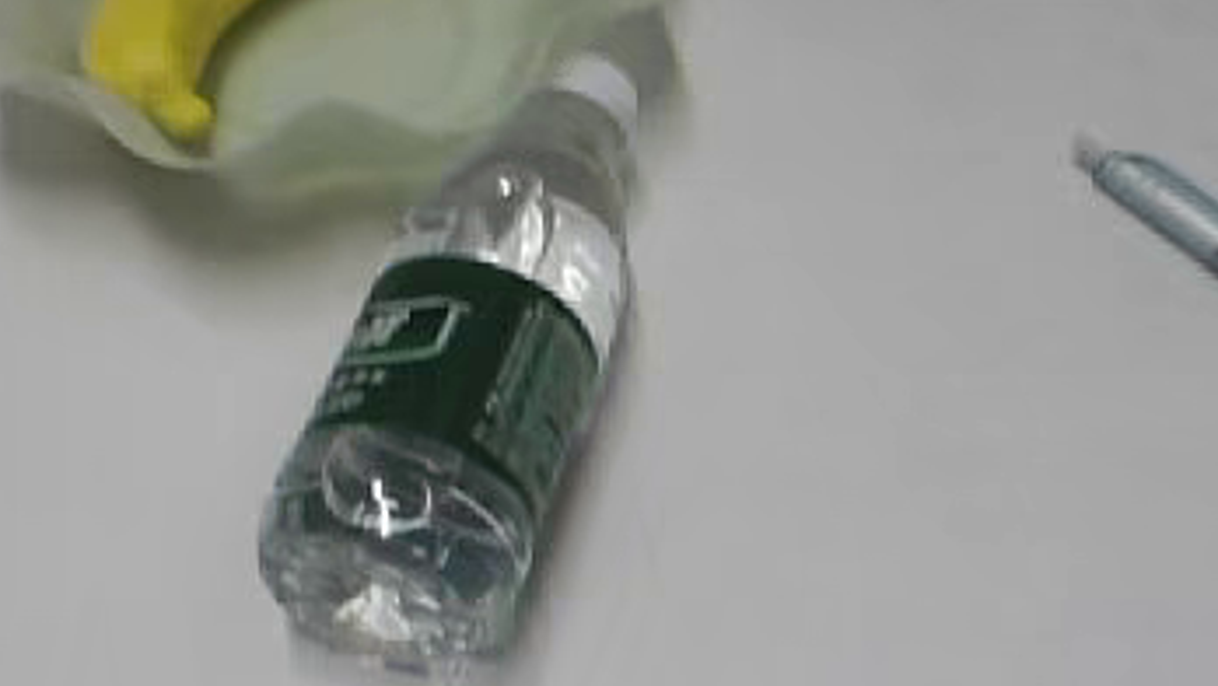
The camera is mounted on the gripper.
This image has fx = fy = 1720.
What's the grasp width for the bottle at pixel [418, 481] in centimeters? It measures about 6.0 cm.
